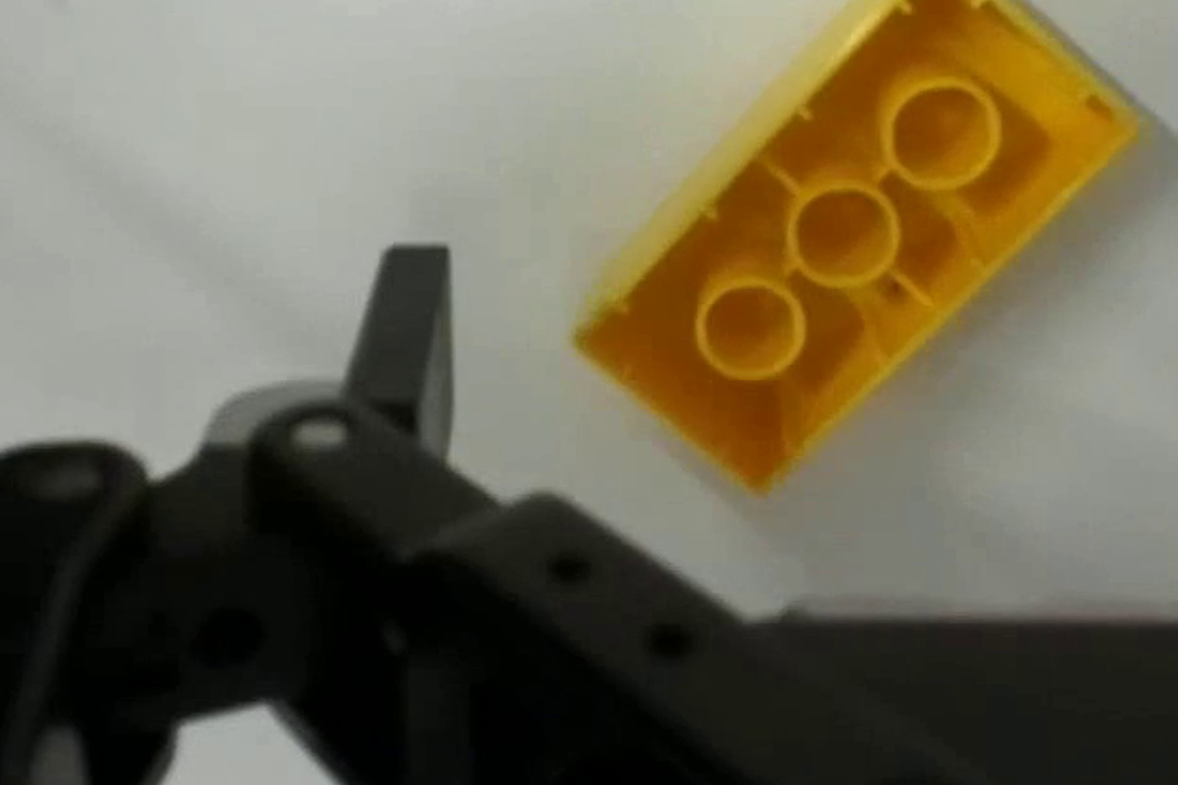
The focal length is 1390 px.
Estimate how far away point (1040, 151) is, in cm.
16.2
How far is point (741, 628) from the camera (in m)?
0.085
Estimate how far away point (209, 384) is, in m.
0.205
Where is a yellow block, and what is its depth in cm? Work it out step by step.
Position in the image: (935, 124)
Opposite edges: (662, 416), (1036, 22)
Size in pixels = √((1036 - 662)² + (416 - 22)²) = 543 px
Real size ≈ 6.6 cm
Distance from the camera = focal length · real size / size in pixels = 1390 · 6.6 / 543 = 16.9 cm
